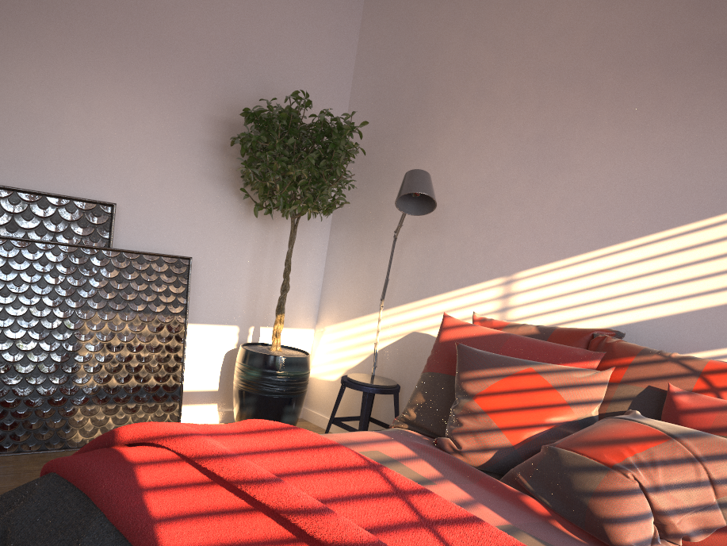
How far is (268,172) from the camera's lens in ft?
12.9

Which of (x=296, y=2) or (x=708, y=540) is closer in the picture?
(x=708, y=540)

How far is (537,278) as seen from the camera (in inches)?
136

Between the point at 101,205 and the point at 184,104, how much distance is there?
750 millimetres

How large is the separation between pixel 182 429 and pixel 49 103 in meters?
2.21

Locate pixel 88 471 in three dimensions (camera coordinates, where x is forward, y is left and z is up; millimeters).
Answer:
(1865, 744, -536)

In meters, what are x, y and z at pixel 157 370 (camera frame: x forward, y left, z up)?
(3.75, 1.11, -0.52)

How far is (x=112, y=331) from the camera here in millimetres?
3583

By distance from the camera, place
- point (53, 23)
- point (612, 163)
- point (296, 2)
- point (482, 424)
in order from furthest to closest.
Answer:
point (296, 2), point (53, 23), point (612, 163), point (482, 424)

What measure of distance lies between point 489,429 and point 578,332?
79cm

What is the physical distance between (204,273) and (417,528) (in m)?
2.79

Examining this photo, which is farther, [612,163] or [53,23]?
[53,23]

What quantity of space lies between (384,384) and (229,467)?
2.13 metres

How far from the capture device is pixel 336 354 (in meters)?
4.54

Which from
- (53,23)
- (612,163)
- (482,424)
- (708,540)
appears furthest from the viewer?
(53,23)

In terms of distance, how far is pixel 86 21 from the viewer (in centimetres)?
353

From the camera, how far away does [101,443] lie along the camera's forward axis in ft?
7.33

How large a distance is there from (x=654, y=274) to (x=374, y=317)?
5.78 feet

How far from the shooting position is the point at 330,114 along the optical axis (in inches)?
153

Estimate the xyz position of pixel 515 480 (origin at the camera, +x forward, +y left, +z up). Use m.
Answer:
(2.26, -0.50, -0.68)

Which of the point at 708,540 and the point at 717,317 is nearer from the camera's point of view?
the point at 708,540

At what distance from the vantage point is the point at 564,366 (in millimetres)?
2722

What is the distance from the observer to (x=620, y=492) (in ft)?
6.23
